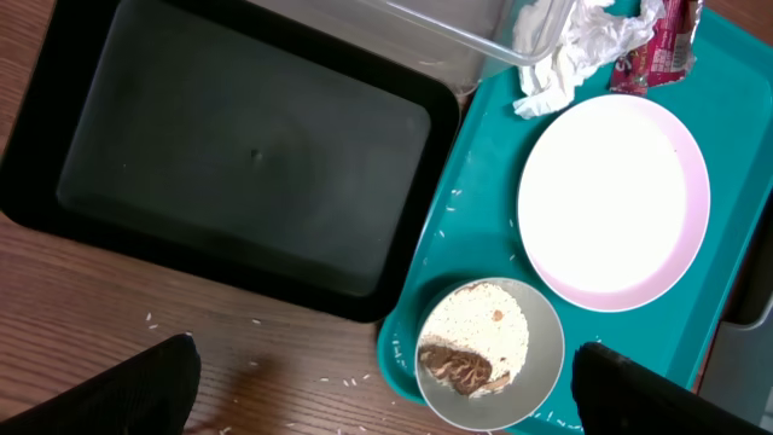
What lateral and vertical jog brings the TCP onto the line toward the small cup at <489, 412>? Report lengths in centimetres.

right by 8.2 and down by 20.4

What's the spacing between the jaw tips and the black tray at <226, 150>? Report lengths in centimetres. Leave out the unit.

25.0

From the fingertips, how far forward (along the gripper axis) is the small cup at <489, 412>? Report lengths in centimetres. Leave out the unit.

14.1

How far in front of the tool tip does the pale pink round bowl at <623, 300> sit along the gripper's pointing direction, ignoring sideways offset? Report lengths in centimetres. Leave out the unit.

21.2

For the pale pink round bowl at <623, 300>, what's the left/right correction for the gripper? Report lengths in centimetres.

right by 21.2

